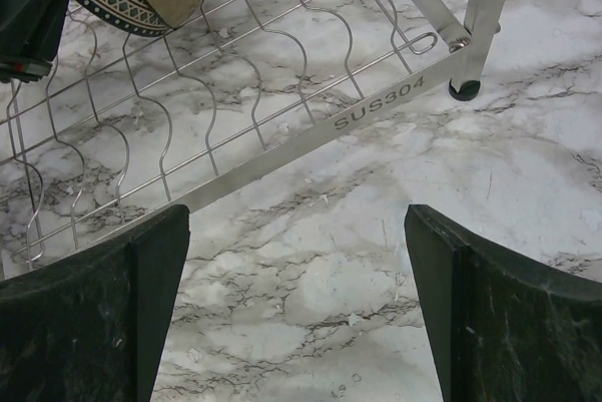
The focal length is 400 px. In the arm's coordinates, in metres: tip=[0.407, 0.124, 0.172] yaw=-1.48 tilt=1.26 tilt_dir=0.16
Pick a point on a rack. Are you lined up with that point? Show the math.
Rack: at (310, 40)
Spot straight below the gripper: (350, 262)
Offset right in the image ≈ -0.026 m
Offset up in the image ≈ 0.196 m
Image right, in the arm's axes = (cos(yaw), sin(yaw)) = (cos(-1.48), sin(-1.48)) = (0.091, -0.996)
Image up, in the arm's axes = (-sin(yaw), cos(yaw)) = (0.996, 0.091)
Move = offset right · image right + offset up · image up = -0.026 · (0.091, -0.996) + 0.196 · (0.996, 0.091) = (0.193, 0.044) m
Target = tip + move = (0.407, 0.124) + (0.193, 0.044) = (0.600, 0.168) m
Length of the move = √(0.193² + 0.044²) = 0.198 m
Lined up (within 0.02 m)? 0.198 ≥ 0.02, so no
